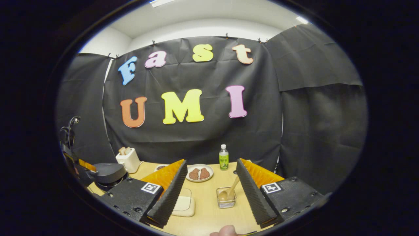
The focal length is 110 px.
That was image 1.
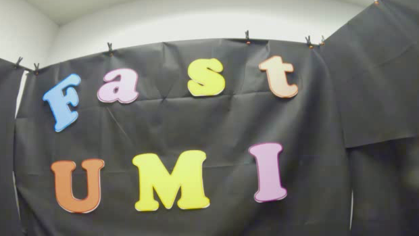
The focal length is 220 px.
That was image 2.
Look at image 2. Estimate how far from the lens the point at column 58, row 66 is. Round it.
115 cm or so.
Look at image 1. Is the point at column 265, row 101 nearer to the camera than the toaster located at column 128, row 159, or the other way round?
The closer one is the toaster located at column 128, row 159.
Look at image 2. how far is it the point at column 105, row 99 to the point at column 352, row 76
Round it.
Best guess: 139 cm.
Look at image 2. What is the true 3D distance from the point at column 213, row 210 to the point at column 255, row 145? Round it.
approx 42 cm
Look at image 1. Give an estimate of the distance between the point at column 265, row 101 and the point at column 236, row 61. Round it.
Close to 53 cm.
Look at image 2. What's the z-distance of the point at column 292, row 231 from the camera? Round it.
It's 88 cm away.
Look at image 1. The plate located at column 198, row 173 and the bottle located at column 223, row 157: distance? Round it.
Best guess: 21 cm.
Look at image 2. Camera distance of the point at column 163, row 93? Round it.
It's about 114 cm away.
